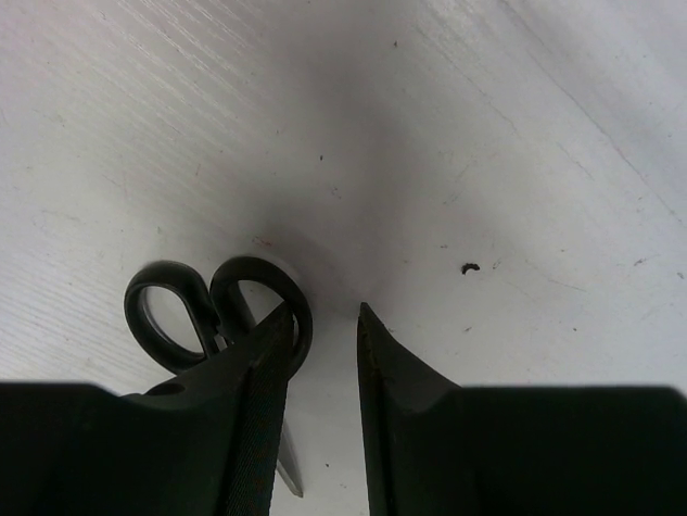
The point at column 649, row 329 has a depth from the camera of 15cm.
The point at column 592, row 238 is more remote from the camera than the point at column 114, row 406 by 9cm.
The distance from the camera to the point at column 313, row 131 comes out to 11cm.
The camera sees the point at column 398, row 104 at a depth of 11cm.
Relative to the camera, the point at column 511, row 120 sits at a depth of 11cm.
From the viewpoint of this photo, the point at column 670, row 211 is 12cm away.
